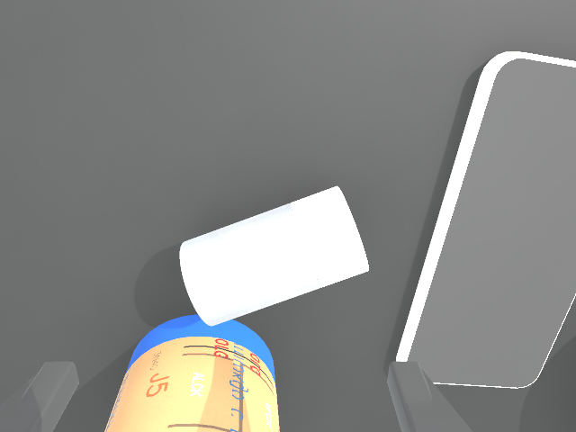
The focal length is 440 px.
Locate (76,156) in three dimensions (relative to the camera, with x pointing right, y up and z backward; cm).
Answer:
(-7.6, 2.2, -15.9)

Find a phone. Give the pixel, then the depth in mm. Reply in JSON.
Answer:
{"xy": [502, 232], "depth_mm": 177}

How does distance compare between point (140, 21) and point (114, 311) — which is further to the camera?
point (114, 311)

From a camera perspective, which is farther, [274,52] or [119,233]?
[119,233]

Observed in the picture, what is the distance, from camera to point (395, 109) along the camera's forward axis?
0.533 feet

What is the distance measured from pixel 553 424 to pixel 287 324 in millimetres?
160

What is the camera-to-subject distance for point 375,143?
167mm

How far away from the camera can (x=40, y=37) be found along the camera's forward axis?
14.3 cm

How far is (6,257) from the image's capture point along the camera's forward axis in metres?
0.171

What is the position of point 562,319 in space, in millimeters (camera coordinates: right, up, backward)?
(123, -46, -196)

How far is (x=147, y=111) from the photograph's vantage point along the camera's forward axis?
15.5 cm

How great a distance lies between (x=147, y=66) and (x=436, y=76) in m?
0.102

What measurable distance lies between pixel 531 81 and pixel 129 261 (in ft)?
0.540

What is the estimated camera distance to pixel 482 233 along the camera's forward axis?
176 millimetres

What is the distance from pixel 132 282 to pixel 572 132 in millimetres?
180

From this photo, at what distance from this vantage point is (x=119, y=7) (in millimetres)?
142

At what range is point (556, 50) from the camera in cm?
15.9

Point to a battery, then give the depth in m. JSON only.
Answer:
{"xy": [272, 256], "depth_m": 0.146}
